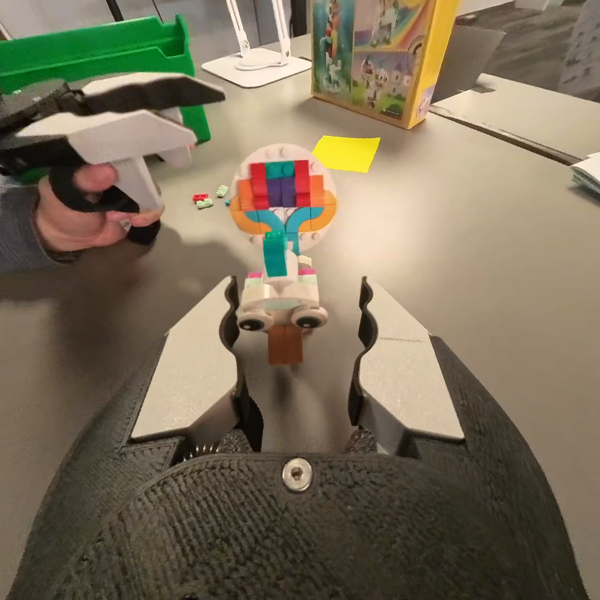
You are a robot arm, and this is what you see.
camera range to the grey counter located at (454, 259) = 21.1 cm
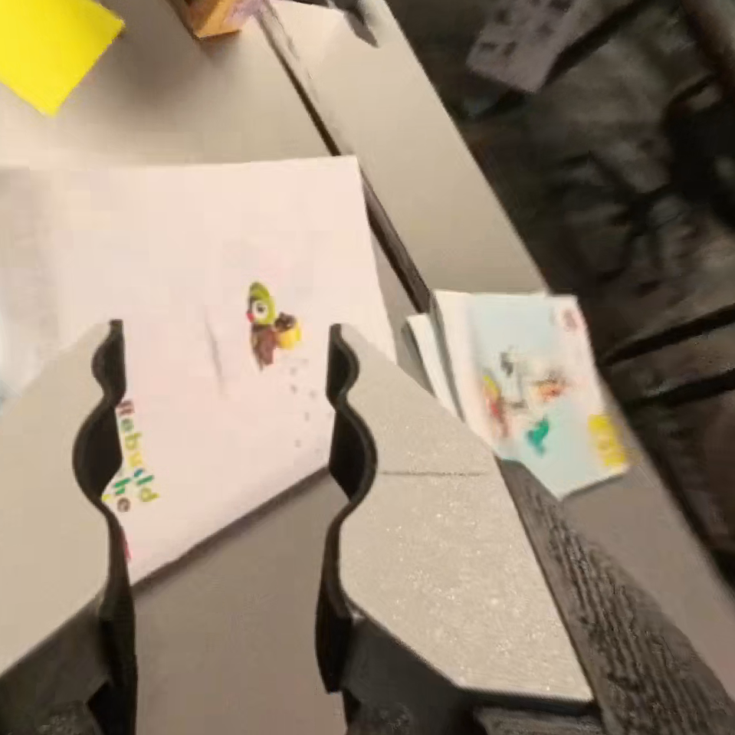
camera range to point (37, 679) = 5.8 cm
